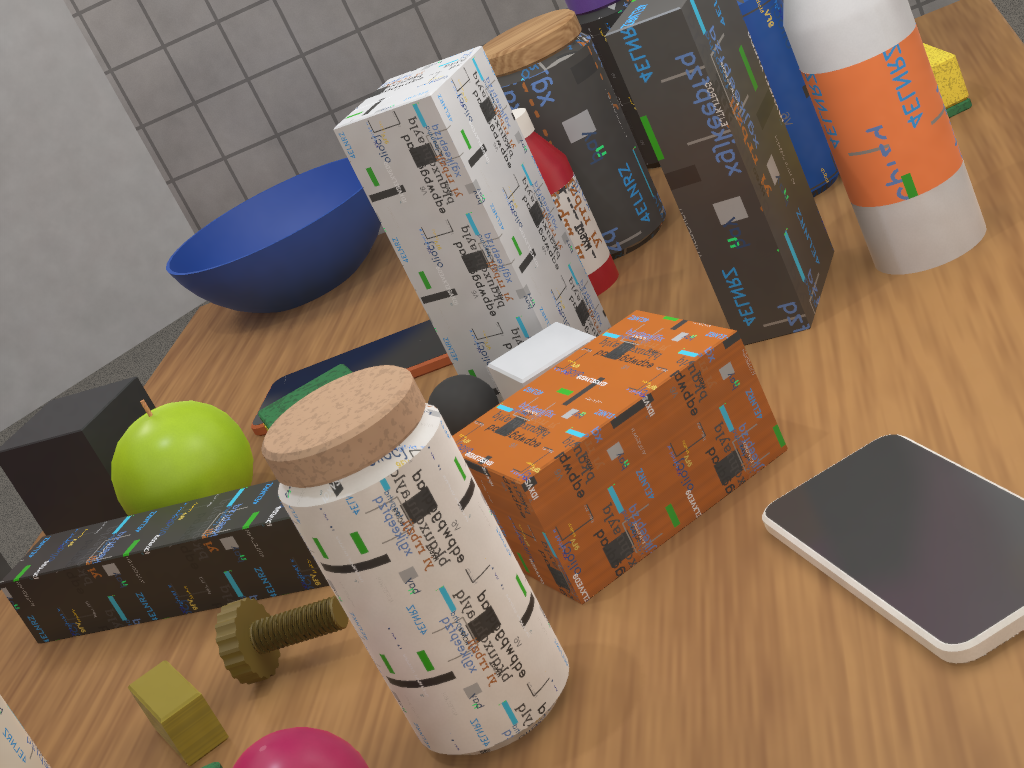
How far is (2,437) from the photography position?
3.82 metres

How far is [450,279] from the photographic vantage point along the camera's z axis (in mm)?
843

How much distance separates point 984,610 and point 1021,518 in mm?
52

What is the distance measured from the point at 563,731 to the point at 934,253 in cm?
34.6

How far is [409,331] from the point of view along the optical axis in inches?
40.97

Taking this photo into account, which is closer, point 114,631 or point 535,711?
point 535,711

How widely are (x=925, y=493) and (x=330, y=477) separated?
0.23 metres

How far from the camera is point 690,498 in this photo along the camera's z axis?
0.68m

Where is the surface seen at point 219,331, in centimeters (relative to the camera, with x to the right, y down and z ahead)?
(-23.7, -4.3, 127.1)

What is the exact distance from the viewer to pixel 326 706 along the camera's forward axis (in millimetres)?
680

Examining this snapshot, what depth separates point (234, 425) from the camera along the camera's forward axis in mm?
904

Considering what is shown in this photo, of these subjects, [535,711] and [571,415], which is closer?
[535,711]

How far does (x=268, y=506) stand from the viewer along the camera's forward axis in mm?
787

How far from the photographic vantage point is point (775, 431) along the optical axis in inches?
27.37

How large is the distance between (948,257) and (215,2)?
2.512 feet

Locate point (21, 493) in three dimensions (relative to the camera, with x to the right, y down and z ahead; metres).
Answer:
(-0.305, 0.068, 0.975)

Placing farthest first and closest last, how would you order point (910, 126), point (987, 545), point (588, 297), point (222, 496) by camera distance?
point (588, 297)
point (222, 496)
point (910, 126)
point (987, 545)
